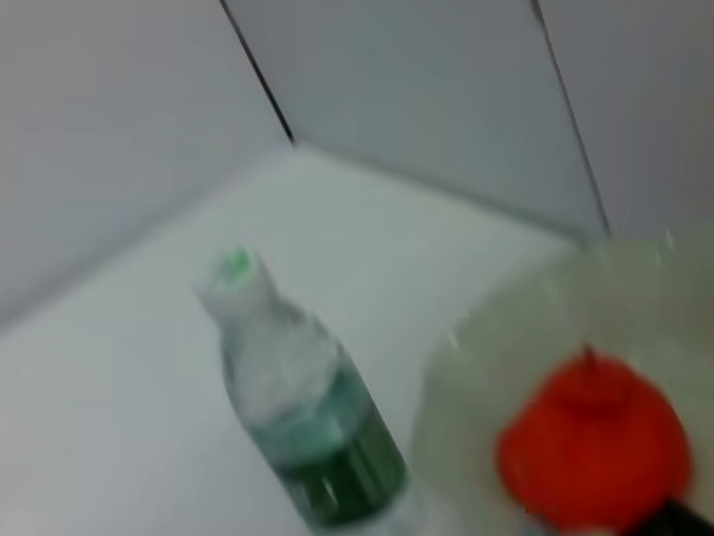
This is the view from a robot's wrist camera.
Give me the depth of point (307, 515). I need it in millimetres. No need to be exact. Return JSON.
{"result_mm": 514}

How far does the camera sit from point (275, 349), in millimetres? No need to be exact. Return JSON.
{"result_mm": 467}

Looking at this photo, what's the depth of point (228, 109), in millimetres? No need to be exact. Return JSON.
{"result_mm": 940}

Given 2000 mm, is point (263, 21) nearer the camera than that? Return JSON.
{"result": true}

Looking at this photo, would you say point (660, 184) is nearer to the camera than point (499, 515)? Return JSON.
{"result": false}

